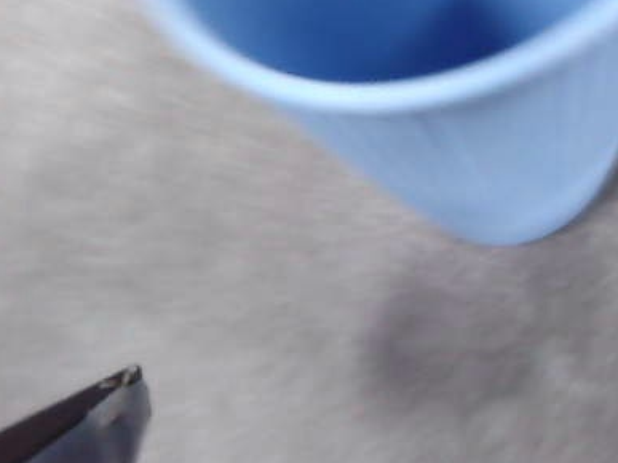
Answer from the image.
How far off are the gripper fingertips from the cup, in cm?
~9.5 centimetres.
